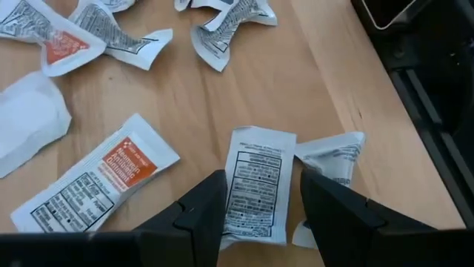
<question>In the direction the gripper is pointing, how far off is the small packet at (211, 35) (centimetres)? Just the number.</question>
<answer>3.1</answer>
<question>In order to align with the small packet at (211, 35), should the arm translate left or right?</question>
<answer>left</answer>
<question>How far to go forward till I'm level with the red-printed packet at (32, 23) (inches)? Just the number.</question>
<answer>0.9</answer>
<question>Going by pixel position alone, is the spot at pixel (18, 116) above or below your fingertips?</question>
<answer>above</answer>
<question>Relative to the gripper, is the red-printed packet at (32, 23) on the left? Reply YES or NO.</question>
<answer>YES</answer>
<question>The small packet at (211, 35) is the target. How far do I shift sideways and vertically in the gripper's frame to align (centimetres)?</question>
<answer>left 2.4; up 6.1</answer>
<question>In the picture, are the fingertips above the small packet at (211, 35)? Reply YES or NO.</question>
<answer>NO</answer>
